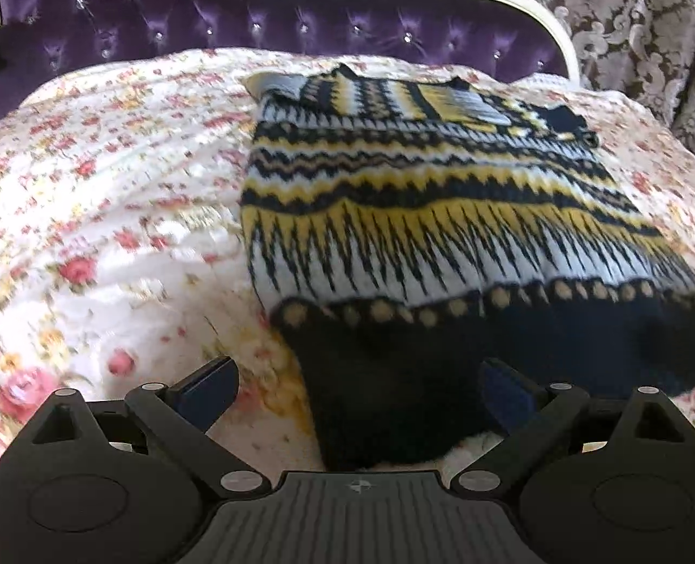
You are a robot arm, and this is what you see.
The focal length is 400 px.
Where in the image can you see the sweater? [418, 191]
